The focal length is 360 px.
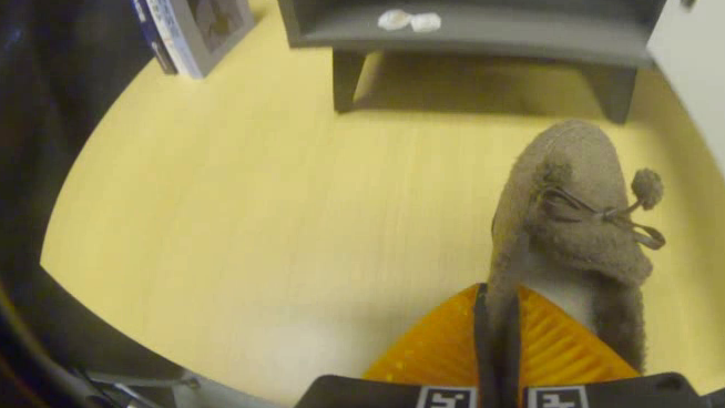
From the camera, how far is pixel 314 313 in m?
0.307

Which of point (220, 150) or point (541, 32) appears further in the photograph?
point (220, 150)

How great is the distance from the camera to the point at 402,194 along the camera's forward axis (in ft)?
1.152

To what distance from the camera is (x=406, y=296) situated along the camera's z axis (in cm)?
29.9

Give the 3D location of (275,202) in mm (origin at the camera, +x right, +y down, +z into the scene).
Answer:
(-92, 1, 374)

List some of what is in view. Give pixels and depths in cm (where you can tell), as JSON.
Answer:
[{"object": "brown fuzzy shoe", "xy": [573, 215]}, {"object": "pale yellow wooden bench", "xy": [251, 205], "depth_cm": 37.7}, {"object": "small pom-pom", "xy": [646, 186]}]

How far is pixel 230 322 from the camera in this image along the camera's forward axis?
0.315 metres

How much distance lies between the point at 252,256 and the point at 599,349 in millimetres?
315

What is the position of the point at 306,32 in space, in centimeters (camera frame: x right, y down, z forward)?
(-6.6, -17.7, 31.0)

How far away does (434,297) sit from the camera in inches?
11.55

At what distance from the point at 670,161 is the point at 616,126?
83mm

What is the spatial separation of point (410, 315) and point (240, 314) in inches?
6.32

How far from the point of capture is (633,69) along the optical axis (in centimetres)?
27.5

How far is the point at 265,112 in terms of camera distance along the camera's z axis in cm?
44.9

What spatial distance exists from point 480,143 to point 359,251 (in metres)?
0.181

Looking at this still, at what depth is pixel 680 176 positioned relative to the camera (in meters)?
0.290

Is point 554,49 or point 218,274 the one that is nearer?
point 554,49
